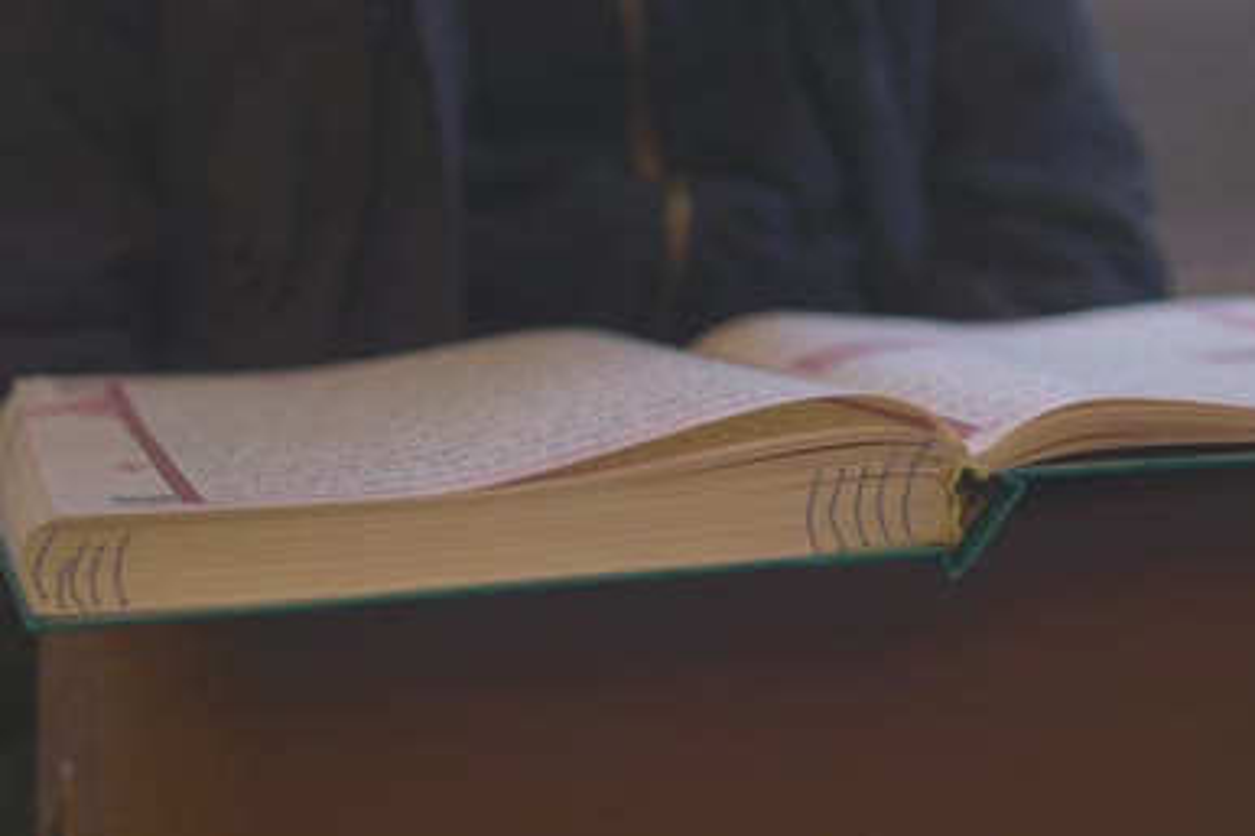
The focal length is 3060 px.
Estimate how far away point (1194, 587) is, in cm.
57.9
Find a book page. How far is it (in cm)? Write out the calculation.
Position in the image: (375, 424)
Edge pixels: (37, 450), (837, 391)
Size in pixels = sqrt((837 - 37)**2 + (450 - 391)**2) = 802 px
True size ~ 15.5 cm
Depth = focal length * true size / size in pixels = 3060 * 15.5 / 802 = 59.1 cm
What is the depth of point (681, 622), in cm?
55.6
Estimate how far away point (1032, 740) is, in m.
0.57
